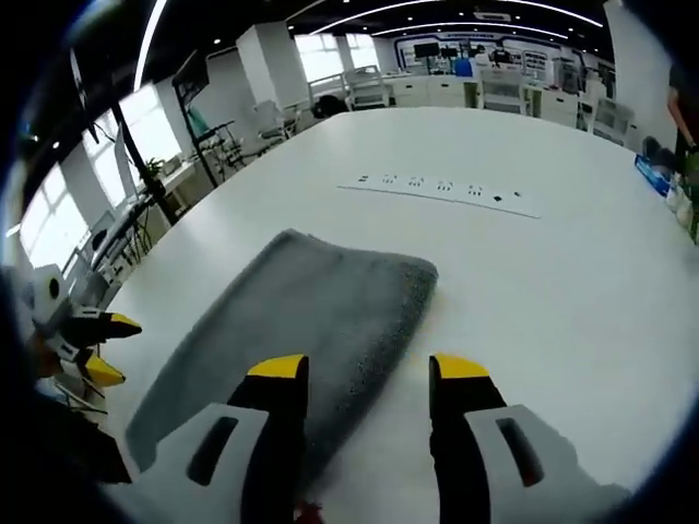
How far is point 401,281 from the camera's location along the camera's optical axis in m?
0.17

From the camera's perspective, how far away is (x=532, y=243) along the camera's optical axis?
0.19 meters

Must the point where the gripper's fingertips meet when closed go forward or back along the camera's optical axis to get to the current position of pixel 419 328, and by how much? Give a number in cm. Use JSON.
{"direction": "forward", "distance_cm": 3.9}

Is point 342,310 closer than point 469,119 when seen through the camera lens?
Yes

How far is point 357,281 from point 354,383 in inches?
3.22

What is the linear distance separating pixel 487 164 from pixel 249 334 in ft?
1.30

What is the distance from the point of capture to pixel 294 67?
3192mm

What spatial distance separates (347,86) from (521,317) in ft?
9.92

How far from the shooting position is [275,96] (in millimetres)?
3168

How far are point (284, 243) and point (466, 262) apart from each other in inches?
7.21

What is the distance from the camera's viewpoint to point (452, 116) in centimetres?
56.3

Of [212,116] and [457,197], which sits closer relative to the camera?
[457,197]

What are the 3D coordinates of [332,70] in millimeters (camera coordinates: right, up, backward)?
(-697, 4470, -4260)

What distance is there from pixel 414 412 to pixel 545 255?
0.612 feet

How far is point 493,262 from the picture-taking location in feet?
0.62

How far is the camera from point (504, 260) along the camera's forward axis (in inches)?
7.41

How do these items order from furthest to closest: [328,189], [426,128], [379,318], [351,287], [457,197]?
[426,128]
[328,189]
[457,197]
[351,287]
[379,318]

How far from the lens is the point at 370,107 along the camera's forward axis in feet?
7.70

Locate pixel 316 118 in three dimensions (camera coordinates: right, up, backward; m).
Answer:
(-0.527, 1.598, -2.336)

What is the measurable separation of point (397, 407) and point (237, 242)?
30.6 centimetres

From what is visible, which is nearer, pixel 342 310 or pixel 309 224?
pixel 342 310

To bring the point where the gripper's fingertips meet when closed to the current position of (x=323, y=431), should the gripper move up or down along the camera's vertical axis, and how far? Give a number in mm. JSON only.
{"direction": "down", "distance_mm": 51}

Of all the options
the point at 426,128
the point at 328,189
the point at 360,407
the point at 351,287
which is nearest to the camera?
the point at 360,407

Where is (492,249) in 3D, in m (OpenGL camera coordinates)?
(0.126, 0.006, -0.200)

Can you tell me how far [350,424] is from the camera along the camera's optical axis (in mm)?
113

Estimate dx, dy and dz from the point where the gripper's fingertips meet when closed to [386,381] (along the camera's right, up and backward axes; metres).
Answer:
(0.004, -0.024, -0.003)

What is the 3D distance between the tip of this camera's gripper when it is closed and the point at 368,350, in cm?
1.8
